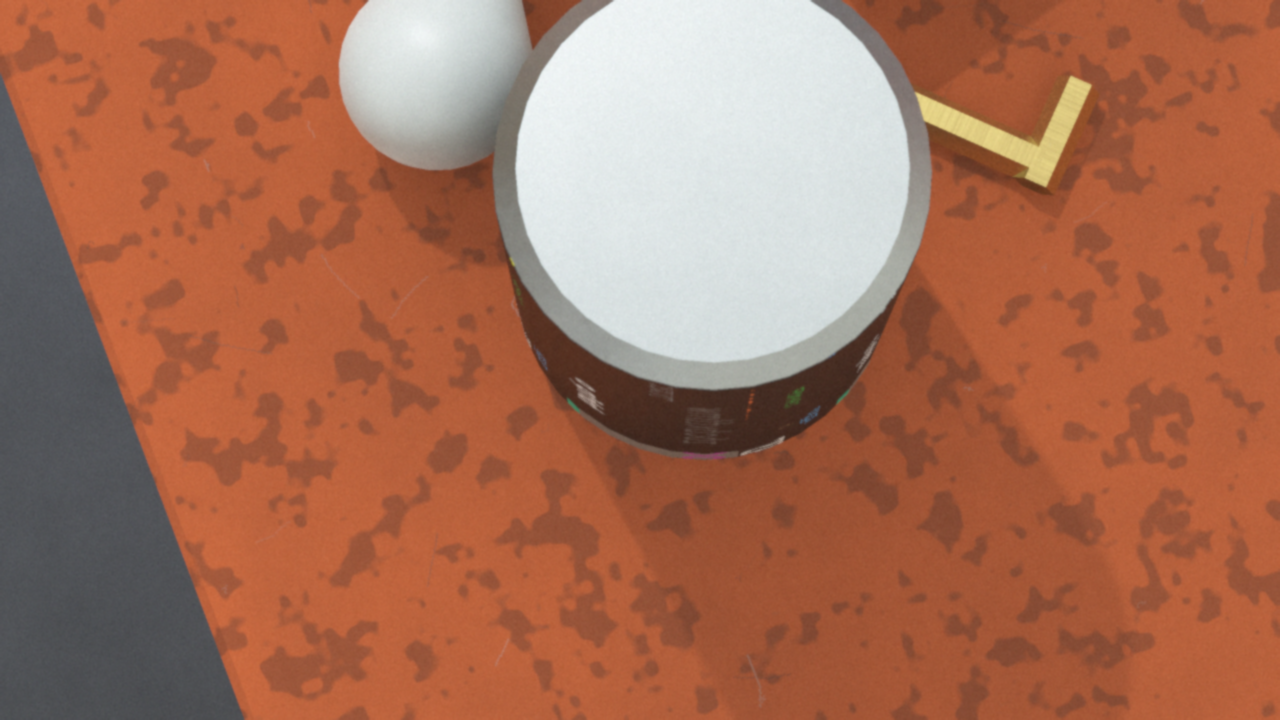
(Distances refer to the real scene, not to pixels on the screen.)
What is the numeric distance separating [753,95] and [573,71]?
3.1 centimetres

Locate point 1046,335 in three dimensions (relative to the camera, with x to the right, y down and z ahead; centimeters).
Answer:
(8.0, -0.5, 71.3)

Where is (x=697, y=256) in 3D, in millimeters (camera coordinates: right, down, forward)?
(10, -17, 603)

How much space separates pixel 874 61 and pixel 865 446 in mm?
122

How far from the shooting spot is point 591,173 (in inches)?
23.83

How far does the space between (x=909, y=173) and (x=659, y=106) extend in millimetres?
43

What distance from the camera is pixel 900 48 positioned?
2.365 feet

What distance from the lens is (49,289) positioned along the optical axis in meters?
1.579

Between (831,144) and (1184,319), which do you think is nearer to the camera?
(831,144)

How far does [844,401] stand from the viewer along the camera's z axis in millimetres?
711

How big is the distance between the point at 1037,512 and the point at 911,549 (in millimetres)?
26

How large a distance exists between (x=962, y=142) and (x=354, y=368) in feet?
0.419

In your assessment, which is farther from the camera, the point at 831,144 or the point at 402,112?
the point at 402,112

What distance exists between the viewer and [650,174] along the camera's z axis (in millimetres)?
605

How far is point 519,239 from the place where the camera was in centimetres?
60.5

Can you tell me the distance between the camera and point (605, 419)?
68.4 centimetres

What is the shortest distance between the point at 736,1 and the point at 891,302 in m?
0.058

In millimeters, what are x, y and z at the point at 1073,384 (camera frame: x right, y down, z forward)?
(85, 5, 711)

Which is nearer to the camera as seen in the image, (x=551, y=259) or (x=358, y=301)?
(x=551, y=259)

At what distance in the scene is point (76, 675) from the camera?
5.100ft

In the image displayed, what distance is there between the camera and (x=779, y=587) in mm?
706
